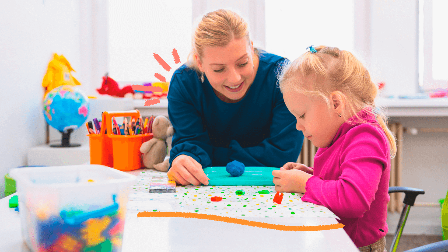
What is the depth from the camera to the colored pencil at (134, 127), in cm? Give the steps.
Edge pixels: (132, 118), (135, 134)
Physical size across the view ≈ 5.4 cm
Apparent size = √((135 - 132)² + (134 - 118)²) = 16 px
Focal length ≈ 320 px
Depth = focal length · physical size / apparent size = 320 · 5.4 / 16 = 108.0 cm
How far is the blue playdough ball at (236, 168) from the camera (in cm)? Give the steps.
Edge pixels: (225, 168), (244, 168)
Physical size across the view ≈ 4.9 cm
Apparent size = 244 - 225 = 19 px
Depth = focal length · physical size / apparent size = 320 · 4.9 / 19 = 82.5 cm
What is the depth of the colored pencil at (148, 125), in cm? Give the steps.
Edge pixels: (151, 115), (148, 133)
Physical size across the view ≈ 6.1 cm
Apparent size = √((151 - 148)² + (133 - 115)²) = 18 px
Depth = focal length · physical size / apparent size = 320 · 6.1 / 18 = 108.4 cm
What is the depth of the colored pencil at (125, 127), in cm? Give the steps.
Edge pixels: (124, 117), (128, 135)
Physical size across the view ≈ 6.0 cm
Apparent size = √((128 - 124)² + (135 - 117)²) = 18 px
Depth = focal length · physical size / apparent size = 320 · 6.0 / 18 = 106.7 cm
